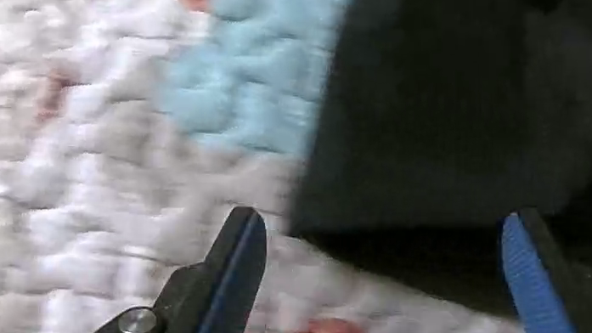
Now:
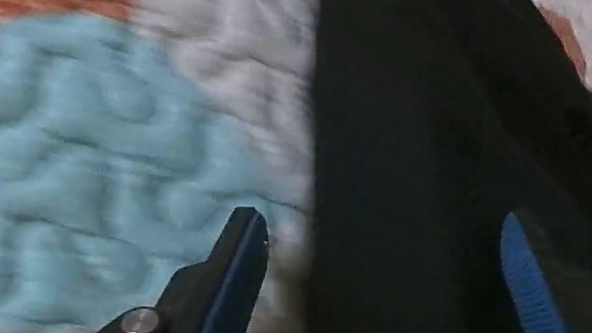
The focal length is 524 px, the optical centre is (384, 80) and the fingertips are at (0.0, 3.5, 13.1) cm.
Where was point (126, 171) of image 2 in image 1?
[319, 58]
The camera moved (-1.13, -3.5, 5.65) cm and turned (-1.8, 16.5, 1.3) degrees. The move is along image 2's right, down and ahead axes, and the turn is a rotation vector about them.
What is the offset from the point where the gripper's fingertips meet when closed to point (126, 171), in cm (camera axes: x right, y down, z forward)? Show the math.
Same point in image 1: (319, 58)
Lens distortion: large, but it has little effect on this depth
With the camera's turn undone = (319, 58) rotated by (1.8, -16.5, -1.3) degrees = (154, 42)
Disparity in y = 42 - 171 = -129 px
Pixels from centre = 42 - 80 = -38 px
Depth = (focal length * move down - pixels from centre * move ahead) / disparity = (524 * (-3.5) - (-38) * 5.65) / (-129) = (-1834 - (-214.7)) / (-129) = -1619.3 / (-129) = 12.6 cm
Right of the camera ~ -6.9 cm
Down from the camera ~ 2.4 cm
From the fingertips = (right, down, depth) - fingertips = (-6.9, 2.4, 12.6) - (0.0, 3.5, 13.1) = (-6.9, -1.1, -0.5) cm
Between the fingers? no
